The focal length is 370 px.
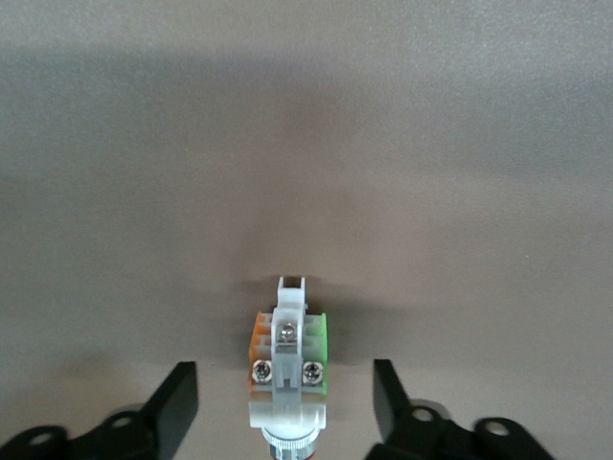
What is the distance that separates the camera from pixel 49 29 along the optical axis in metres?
0.12

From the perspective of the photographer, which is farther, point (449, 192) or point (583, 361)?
point (583, 361)

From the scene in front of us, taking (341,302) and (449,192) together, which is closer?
(449,192)

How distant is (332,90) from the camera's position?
0.412 ft

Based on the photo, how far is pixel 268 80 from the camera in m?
0.12

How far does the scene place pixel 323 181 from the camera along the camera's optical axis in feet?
0.46

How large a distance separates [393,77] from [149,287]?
0.420ft

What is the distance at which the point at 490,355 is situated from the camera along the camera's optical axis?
0.569 feet

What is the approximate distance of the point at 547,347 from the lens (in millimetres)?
171

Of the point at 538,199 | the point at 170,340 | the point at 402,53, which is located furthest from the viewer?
the point at 170,340

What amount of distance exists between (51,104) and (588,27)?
0.591 feet

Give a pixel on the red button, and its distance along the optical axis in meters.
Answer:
(293,443), 0.155 meters

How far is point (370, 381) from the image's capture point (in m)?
0.18

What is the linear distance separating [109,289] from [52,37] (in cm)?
9.7

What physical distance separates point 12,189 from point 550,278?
220mm

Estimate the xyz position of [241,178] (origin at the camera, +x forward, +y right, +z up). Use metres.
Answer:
(0.139, -0.025, 0.021)

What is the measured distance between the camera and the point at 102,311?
0.17 m

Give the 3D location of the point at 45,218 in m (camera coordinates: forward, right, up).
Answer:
(0.147, -0.105, 0.006)
